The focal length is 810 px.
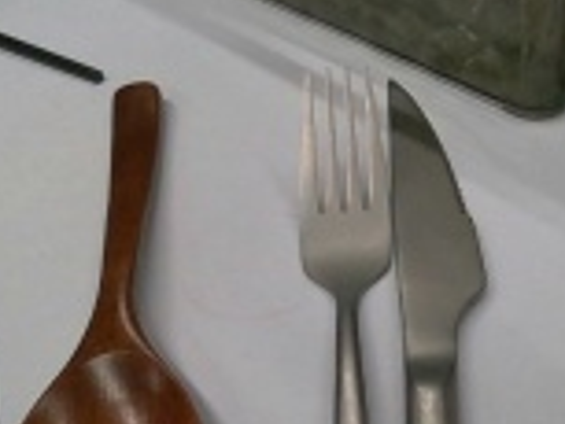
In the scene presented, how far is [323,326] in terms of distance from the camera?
18.8cm

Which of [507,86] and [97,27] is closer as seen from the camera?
[507,86]

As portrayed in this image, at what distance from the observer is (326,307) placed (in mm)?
192

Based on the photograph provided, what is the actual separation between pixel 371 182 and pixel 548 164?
4.8 cm

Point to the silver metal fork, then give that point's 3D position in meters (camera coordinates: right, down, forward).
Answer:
(348, 411), at (0.014, 0.042, 0.165)

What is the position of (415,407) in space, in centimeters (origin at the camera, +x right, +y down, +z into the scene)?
(2.8, 4.1, 16.5)

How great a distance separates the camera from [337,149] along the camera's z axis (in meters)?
0.24

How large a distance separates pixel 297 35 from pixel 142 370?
0.16 metres

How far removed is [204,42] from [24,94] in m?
0.07

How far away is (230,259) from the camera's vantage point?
20.8 cm

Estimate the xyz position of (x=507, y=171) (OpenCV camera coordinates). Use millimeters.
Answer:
(62, -11, 222)

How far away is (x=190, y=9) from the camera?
1.041 ft

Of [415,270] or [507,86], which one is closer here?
[415,270]

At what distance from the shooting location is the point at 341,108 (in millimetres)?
253

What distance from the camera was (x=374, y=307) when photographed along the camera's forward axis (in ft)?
0.62

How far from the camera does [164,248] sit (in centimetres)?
21.5

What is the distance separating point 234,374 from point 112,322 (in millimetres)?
31

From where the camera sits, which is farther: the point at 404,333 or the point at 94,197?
the point at 94,197
